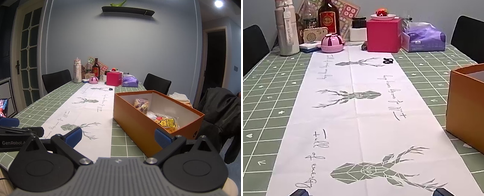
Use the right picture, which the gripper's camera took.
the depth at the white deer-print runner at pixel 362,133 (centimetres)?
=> approximately 48.5 cm
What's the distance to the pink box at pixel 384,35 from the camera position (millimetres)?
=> approximately 993 mm
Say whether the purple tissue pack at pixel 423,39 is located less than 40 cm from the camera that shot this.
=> no
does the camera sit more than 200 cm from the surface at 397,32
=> no
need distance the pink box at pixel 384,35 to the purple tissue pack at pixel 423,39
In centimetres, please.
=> approximately 14.3 cm
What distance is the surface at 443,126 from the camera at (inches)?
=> approximately 19.5 in
